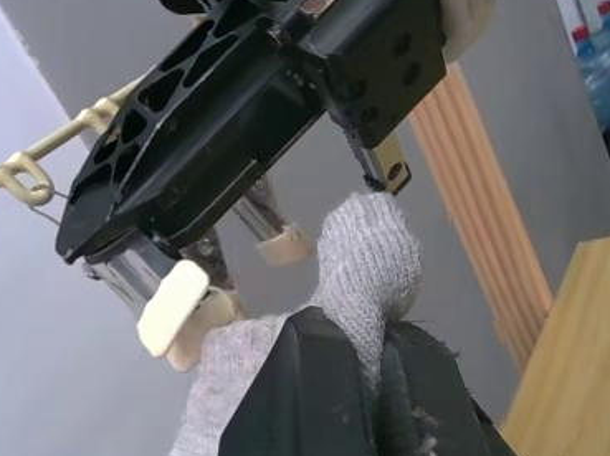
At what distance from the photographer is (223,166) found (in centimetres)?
14.1

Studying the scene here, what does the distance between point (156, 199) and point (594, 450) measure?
0.316 m

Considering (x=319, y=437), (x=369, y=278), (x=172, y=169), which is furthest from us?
(x=172, y=169)

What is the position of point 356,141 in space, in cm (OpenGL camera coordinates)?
(1.2, 2.0, -15.6)

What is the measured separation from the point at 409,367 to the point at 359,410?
0.011 metres

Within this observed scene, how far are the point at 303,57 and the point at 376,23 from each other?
0.052ft

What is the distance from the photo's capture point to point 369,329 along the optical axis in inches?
3.31

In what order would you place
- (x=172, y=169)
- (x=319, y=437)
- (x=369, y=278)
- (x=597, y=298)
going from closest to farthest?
(x=319, y=437) → (x=369, y=278) → (x=172, y=169) → (x=597, y=298)

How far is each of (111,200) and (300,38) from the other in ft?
0.171

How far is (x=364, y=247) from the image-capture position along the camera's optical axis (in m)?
0.095

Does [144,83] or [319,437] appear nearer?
[319,437]

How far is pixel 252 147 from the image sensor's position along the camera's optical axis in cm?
14.4

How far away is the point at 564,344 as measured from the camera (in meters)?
0.448

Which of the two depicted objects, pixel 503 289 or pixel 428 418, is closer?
pixel 428 418

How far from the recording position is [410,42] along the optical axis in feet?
0.471

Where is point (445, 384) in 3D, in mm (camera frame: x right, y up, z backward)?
(16, -18, -75)

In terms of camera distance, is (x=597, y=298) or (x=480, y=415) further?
(x=597, y=298)

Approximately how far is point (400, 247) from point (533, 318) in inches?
16.96

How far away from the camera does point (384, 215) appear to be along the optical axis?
100 mm

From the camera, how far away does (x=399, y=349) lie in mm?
80

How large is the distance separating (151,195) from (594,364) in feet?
1.203

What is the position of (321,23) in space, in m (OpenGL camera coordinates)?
(0.003, 0.041, -0.137)

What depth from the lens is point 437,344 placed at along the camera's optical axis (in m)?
0.084
